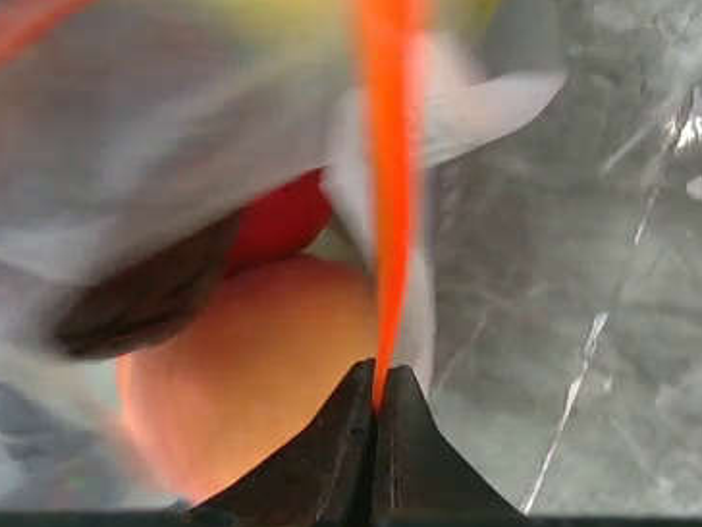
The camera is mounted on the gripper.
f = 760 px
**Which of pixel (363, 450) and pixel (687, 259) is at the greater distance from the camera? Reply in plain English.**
Between pixel (363, 450) and pixel (687, 259), the greater distance from the camera belongs to pixel (687, 259).

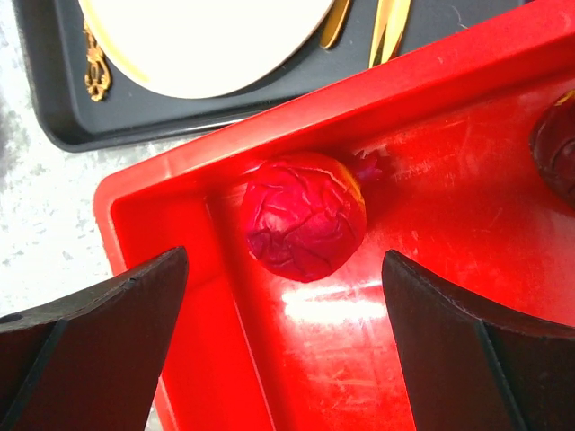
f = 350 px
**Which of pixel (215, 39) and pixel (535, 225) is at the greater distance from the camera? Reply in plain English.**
Between pixel (215, 39) and pixel (535, 225), the greater distance from the camera belongs to pixel (215, 39).

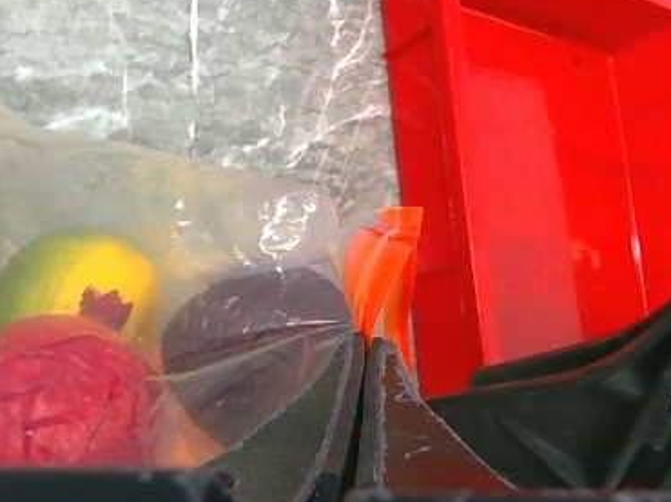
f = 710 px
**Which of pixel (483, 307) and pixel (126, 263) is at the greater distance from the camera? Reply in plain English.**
Between pixel (483, 307) and pixel (126, 263), the greater distance from the camera belongs to pixel (483, 307).

